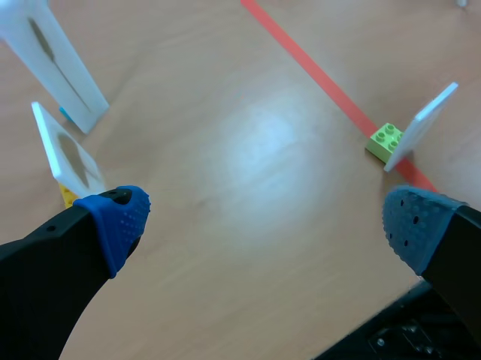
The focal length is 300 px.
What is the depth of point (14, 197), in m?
0.310
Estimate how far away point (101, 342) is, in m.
0.253
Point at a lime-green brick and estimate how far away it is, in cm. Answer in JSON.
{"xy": [383, 142], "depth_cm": 31.2}
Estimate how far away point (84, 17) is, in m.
0.421
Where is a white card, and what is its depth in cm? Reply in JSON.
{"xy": [423, 120], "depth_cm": 24.8}
